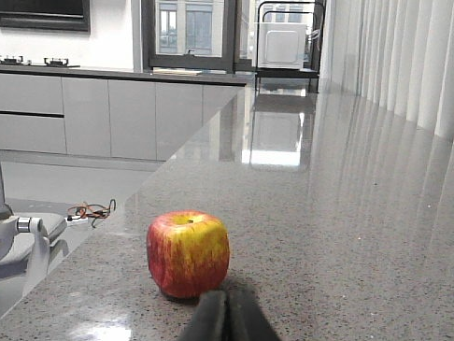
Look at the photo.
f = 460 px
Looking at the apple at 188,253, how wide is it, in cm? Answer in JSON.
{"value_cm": 7.0}
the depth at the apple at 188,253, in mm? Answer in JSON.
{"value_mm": 366}
